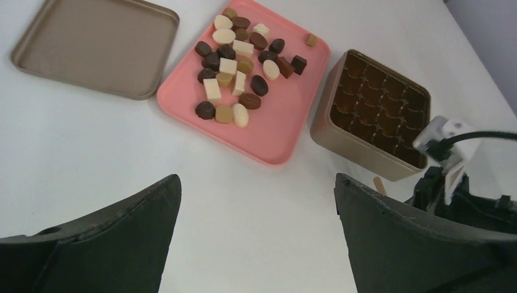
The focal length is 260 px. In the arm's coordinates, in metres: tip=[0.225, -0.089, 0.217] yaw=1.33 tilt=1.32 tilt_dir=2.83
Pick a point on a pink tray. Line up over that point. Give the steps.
Pink tray: at (264, 140)
Going straight down, the gripper lands at: (211, 228)
Offset right in the picture ≈ 0.072 m
Offset up in the picture ≈ 0.134 m
Picture right, in the arm's axes = (cos(yaw), sin(yaw)) = (cos(1.33), sin(1.33)) = (0.238, 0.971)
Picture up, in the arm's axes = (-sin(yaw), cos(yaw)) = (-0.971, 0.238)
Move = offset right · picture right + offset up · picture up = 0.072 · (0.238, 0.971) + 0.134 · (-0.971, 0.238) = (-0.113, 0.102) m
Goal = tip + move = (0.225, -0.089) + (-0.113, 0.102) = (0.112, 0.013) m
Length of the move = √((-0.113)² + 0.102²) = 0.152 m
Already lined up (within 0.02 m)? 0.152 ≥ 0.02, so no
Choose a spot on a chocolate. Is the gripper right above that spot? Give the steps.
Chocolate: at (259, 85)
Going straight down, the gripper lands at: (211, 228)
Offset right in the picture ≈ 0.057 m
Offset up in the picture ≈ 0.223 m
Picture right, in the arm's axes = (cos(yaw), sin(yaw)) = (cos(1.33), sin(1.33)) = (0.238, 0.971)
Picture up, in the arm's axes = (-sin(yaw), cos(yaw)) = (-0.971, 0.238)
Move = offset right · picture right + offset up · picture up = 0.057 · (0.238, 0.971) + 0.223 · (-0.971, 0.238) = (-0.203, 0.108) m
Goal = tip + move = (0.225, -0.089) + (-0.203, 0.108) = (0.022, 0.019) m
Length of the move = √((-0.203)² + 0.108²) = 0.230 m
Lined up (within 0.02 m)? 0.230 ≥ 0.02, so no
